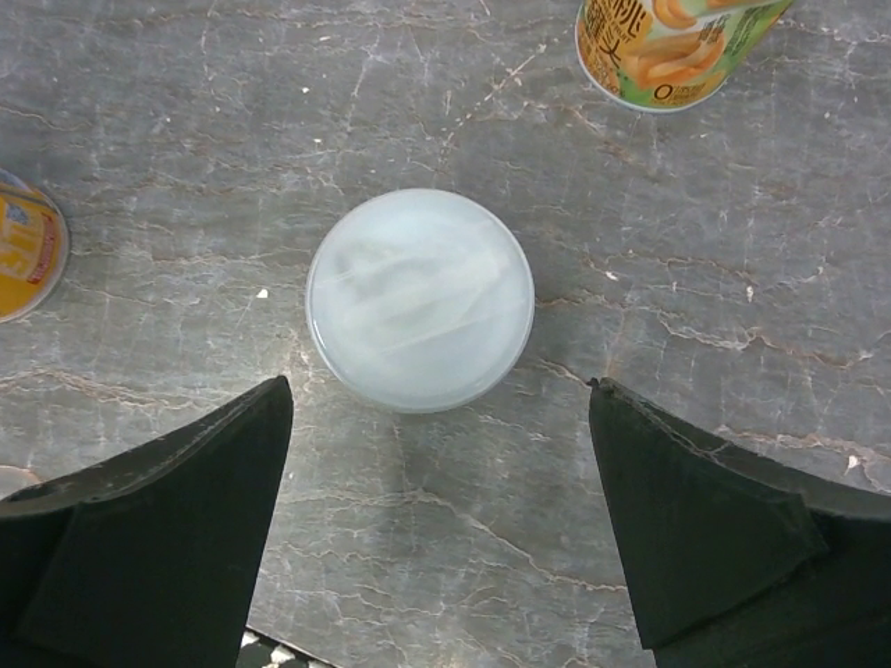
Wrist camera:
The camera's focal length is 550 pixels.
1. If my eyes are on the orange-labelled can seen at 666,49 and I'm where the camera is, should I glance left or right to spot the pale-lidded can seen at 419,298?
Left
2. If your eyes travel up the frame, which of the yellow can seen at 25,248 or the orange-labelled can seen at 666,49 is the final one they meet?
The orange-labelled can
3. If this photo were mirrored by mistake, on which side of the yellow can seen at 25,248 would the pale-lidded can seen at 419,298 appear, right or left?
Left
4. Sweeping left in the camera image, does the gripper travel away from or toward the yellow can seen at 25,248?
Toward
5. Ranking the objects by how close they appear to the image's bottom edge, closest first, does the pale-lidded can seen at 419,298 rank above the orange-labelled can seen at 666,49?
Yes
